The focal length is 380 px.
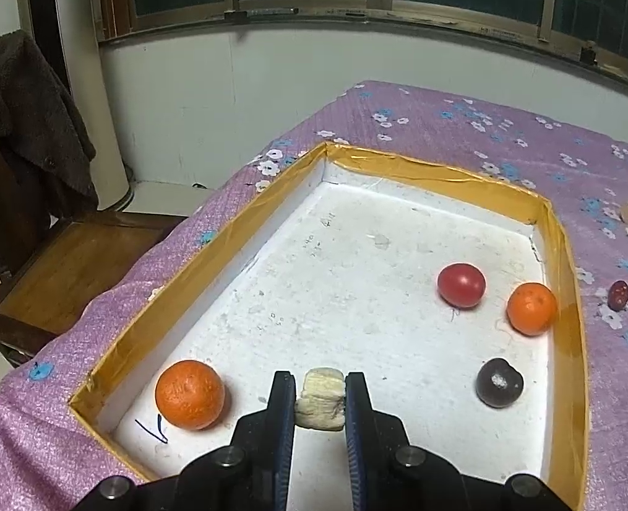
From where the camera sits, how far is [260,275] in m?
0.259

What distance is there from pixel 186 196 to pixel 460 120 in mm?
1557

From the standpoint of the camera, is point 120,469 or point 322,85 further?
point 322,85

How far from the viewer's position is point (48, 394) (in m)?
0.164

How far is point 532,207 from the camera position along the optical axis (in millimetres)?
292

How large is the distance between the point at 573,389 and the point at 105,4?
6.788ft

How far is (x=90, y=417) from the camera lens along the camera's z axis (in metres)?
0.145

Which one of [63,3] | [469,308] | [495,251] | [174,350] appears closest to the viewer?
[174,350]

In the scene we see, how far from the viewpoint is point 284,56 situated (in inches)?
51.66

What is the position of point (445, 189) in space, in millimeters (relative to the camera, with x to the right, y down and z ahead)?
(116, -60, 323)

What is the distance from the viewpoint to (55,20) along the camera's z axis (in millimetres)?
1043

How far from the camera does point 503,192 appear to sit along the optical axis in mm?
302

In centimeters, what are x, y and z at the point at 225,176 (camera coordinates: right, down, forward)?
(-41.8, -37.6, 175.7)

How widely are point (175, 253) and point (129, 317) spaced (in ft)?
0.212

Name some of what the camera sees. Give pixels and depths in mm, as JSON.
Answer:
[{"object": "yellow-rimmed tray", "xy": [568, 299], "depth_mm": 202}, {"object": "small cream chunk", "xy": [320, 414], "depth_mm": 115}, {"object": "red tomato", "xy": [460, 285], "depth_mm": 226}, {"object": "dark plum", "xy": [500, 383], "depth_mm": 173}]

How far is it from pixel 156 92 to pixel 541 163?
5.480 ft

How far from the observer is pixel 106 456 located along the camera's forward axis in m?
0.151

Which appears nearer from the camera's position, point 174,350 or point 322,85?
point 174,350
